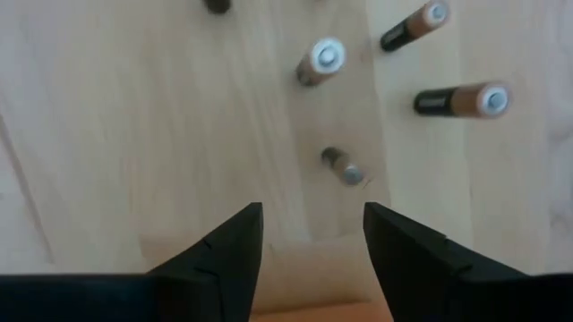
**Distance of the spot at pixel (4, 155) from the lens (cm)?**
It's 14.5 cm away.

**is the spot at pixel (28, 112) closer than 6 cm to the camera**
no

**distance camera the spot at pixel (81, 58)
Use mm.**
Close to 137 mm.

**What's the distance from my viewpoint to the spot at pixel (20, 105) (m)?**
The depth is 0.140 m.

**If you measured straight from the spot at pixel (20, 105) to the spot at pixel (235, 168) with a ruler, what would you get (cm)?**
Around 10.8 cm.

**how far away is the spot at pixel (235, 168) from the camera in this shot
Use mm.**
I'd estimate 153 mm.

